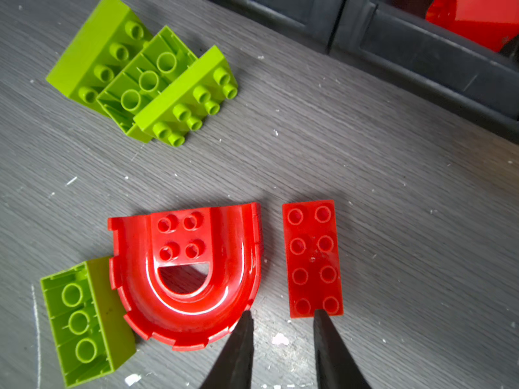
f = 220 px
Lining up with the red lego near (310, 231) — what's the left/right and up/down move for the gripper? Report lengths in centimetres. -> 1.1 centimetres right; 1.4 centimetres up.
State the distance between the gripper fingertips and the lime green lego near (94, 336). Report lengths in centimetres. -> 13.4 centimetres.
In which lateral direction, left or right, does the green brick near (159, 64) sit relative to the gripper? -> Left.
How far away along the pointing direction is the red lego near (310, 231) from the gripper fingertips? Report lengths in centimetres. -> 4.2 centimetres.
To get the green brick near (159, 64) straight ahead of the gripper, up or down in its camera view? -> Up.
